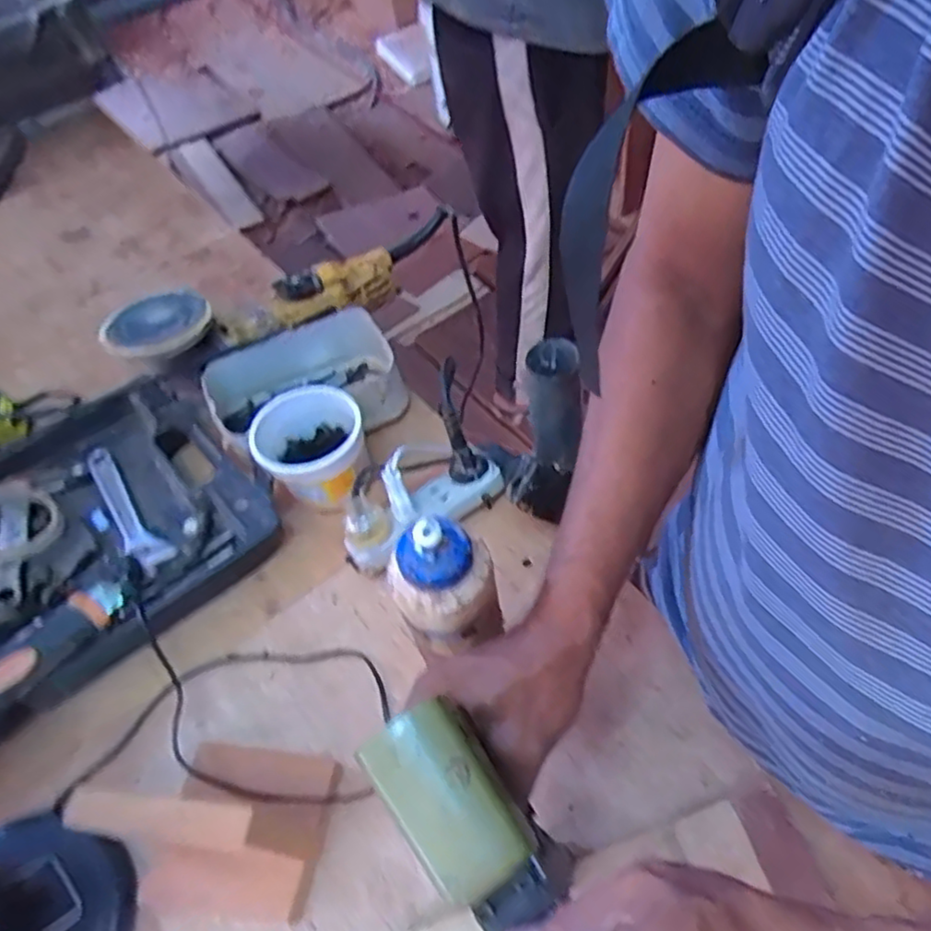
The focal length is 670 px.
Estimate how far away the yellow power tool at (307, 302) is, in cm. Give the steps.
Edge pixels: (217, 323), (393, 273)
Actual size parallel to the image plane ~ 19.5 cm
Apparent size = sqrt((393 - 217)**2 + (323 - 273)**2) = 183 px
Depth = focal length * actual size / apparent size = 670 * 19.5 / 183 = 71.4 cm
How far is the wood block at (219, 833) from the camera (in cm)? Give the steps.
Edge pixels: (64, 814), (325, 839)
Actual size parallel to the image plane ~ 16.2 cm
Apparent size = sqrt((325 - 64)**2 + (839 - 814)**2) = 262 px
Depth = focal length * actual size / apparent size = 670 * 16.2 / 262 = 41.4 cm
